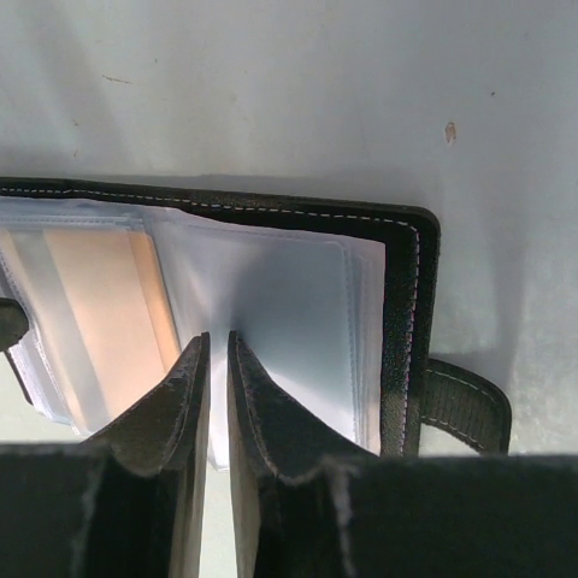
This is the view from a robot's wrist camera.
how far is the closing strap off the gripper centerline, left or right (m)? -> right by 0.060 metres
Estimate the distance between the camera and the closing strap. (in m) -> 0.125 metres
